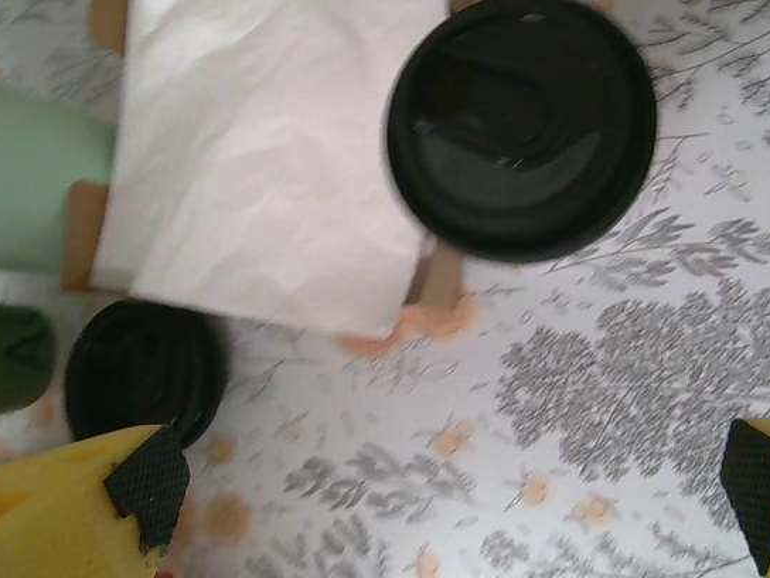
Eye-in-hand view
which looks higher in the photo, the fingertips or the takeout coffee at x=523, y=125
The takeout coffee at x=523, y=125.
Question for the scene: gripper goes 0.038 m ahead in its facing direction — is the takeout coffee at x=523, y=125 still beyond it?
Yes.
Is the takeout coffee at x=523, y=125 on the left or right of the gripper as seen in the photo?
right
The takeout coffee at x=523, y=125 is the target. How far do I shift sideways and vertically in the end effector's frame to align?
0.022 m to the right; 0.032 m up.
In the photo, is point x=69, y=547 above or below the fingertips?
Below.
